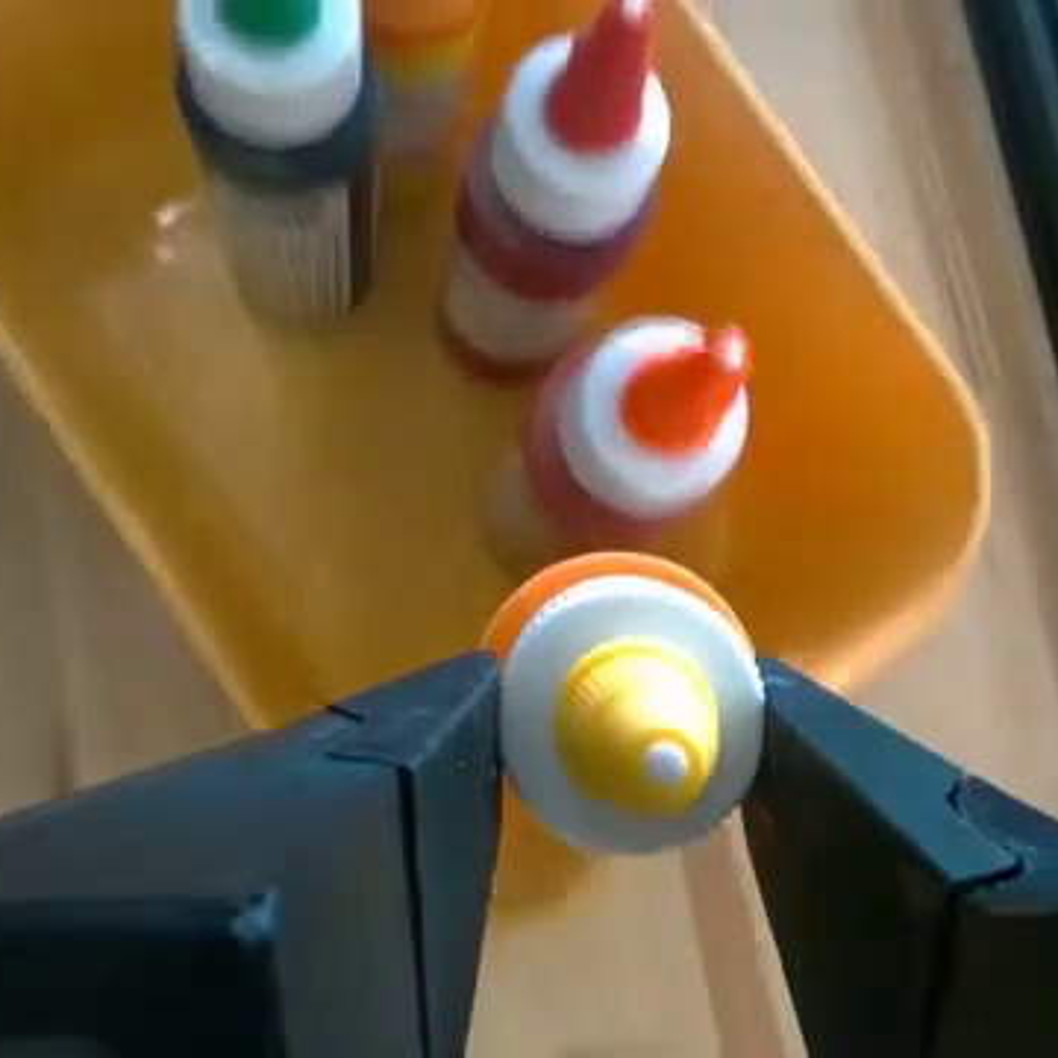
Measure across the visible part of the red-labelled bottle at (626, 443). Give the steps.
True size ~ 3.7 cm
Edges: (521, 443), (742, 443)
Size in pixels = 742 - 521 = 221 px
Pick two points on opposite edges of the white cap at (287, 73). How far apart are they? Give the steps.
True size ~ 2.7 cm
Edges: (189, 73), (362, 73)
Size in pixels = 362 - 189 = 173 px
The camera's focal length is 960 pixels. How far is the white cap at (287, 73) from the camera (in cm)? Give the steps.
Depth = focal length * true size / size in pixels = 960 * 2.7 / 173 = 15.0 cm
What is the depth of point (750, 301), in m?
0.199
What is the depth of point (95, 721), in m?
0.217
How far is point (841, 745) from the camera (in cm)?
8.0
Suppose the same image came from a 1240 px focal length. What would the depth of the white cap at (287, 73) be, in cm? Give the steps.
Depth = focal length * true size / size in pixels = 1240 * 2.7 / 173 = 19.4 cm
